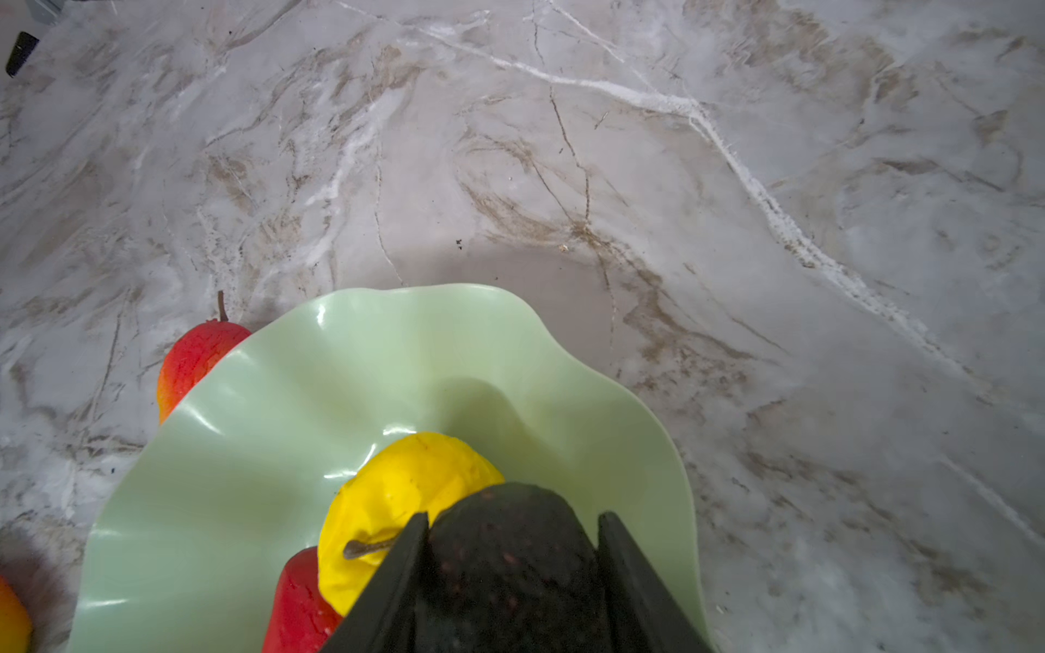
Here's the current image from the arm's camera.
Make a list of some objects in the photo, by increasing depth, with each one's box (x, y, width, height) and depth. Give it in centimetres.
- yellow fruit: [318, 433, 187, 182], 12.3 cm
- red fruit: [262, 547, 80, 106], 13.8 cm
- light green bowl: [69, 285, 636, 368], 15.4 cm
- red fruit: [157, 291, 94, 132], 19.0 cm

